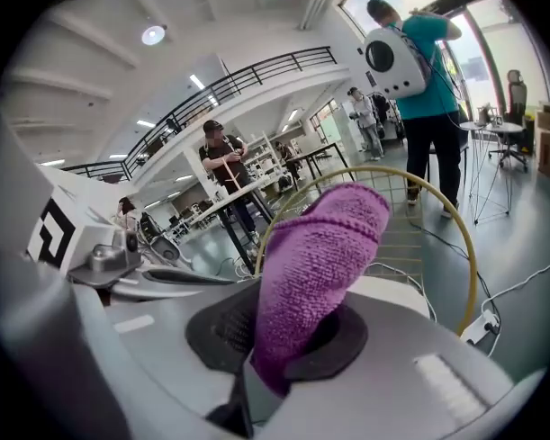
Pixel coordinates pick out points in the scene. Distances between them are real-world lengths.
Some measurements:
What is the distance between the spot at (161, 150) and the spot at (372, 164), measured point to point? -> 526.8 cm.
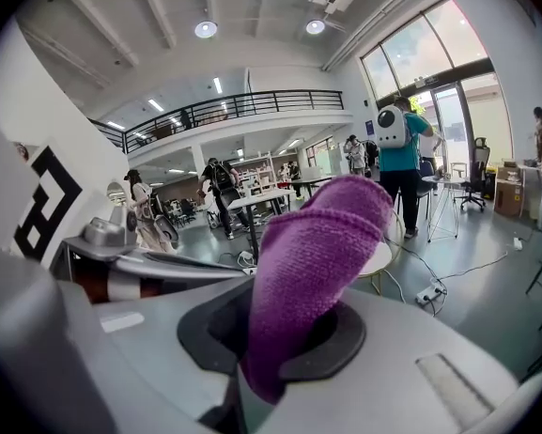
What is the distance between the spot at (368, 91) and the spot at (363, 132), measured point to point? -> 135.8 cm.
